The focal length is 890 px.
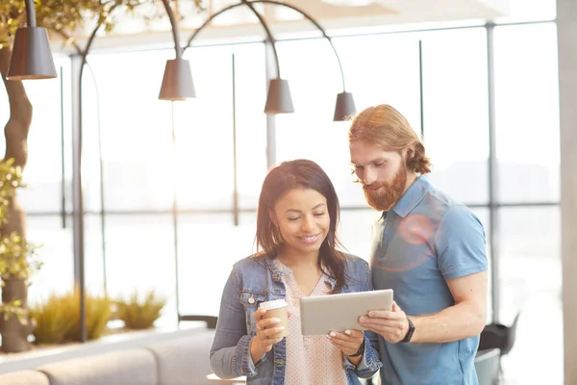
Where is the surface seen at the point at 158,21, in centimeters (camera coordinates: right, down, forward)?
(-134, -175, 916)

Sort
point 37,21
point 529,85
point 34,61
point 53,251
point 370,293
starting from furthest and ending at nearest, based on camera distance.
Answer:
point 53,251
point 529,85
point 37,21
point 34,61
point 370,293

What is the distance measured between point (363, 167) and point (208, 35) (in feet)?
22.8

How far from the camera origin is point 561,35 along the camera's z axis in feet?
25.8

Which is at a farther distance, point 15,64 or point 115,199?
point 115,199

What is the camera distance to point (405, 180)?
281cm

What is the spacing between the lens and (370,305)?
8.04 feet

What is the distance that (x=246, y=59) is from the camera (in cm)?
971

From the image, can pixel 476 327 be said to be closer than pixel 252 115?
Yes

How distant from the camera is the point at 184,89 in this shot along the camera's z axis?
4.83m

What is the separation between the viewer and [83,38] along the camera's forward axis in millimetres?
9898

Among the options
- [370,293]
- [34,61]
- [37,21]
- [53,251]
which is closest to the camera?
[370,293]

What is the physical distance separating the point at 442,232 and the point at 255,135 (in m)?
7.23

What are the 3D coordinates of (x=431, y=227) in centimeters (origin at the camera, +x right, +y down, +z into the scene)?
(43, 11, 269)

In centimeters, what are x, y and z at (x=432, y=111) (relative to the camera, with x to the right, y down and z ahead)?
(146, -83, 907)

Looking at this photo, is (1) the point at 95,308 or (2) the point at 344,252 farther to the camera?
(1) the point at 95,308

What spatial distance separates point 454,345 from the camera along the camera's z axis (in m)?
2.71

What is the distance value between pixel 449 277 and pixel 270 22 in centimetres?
652

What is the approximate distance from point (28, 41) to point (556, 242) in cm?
703

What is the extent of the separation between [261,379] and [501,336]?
160 inches

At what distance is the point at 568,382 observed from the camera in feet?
26.1

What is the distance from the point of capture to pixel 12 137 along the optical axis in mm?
6316

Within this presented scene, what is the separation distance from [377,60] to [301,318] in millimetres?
7249
